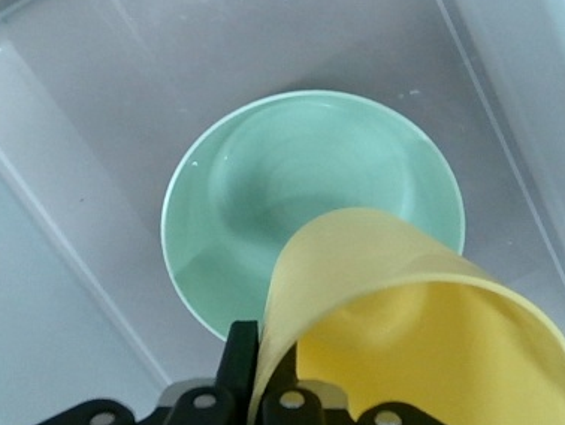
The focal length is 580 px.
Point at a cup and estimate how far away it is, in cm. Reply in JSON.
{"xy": [299, 156], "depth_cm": 25.7}
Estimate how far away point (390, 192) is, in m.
0.258
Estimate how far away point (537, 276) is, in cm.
27.8
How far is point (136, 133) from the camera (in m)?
0.257
